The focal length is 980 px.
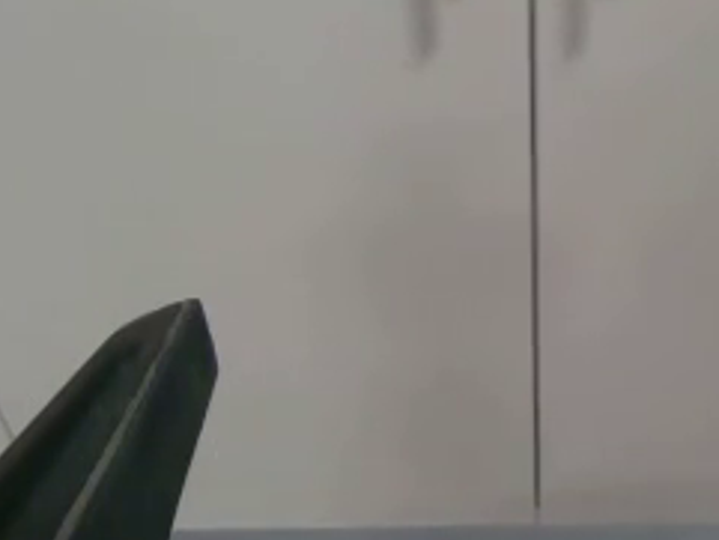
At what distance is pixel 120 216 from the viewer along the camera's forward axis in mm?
635

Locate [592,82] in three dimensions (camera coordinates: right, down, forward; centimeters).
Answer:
(13.3, -10.7, 54.9)

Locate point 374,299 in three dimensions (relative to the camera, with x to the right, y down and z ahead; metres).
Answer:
(0.011, 0.021, 0.656)

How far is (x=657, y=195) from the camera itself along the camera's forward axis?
58.7 centimetres

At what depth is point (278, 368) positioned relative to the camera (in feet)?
2.292

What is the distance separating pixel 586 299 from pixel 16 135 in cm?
36.7

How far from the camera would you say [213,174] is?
612mm

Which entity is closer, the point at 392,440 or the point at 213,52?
the point at 213,52

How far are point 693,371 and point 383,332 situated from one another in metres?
0.225

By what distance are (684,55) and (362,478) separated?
1.335 feet

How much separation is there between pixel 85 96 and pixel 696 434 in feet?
1.579

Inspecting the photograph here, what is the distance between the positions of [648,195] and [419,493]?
31.8cm

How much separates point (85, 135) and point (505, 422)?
0.348 m

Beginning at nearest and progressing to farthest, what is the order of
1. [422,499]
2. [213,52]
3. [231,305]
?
[213,52] < [231,305] < [422,499]

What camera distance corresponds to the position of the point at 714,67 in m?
0.536

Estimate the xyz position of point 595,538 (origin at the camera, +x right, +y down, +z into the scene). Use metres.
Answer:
(0.216, 0.247, 0.847)

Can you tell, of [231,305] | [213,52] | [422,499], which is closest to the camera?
[213,52]

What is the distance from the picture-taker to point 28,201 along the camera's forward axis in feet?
2.083

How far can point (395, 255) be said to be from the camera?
0.633 meters

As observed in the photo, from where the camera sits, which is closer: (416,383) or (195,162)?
(195,162)

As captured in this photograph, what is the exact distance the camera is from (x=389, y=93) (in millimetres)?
568

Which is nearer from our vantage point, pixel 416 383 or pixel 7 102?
pixel 7 102

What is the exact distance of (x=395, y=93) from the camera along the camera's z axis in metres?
0.568
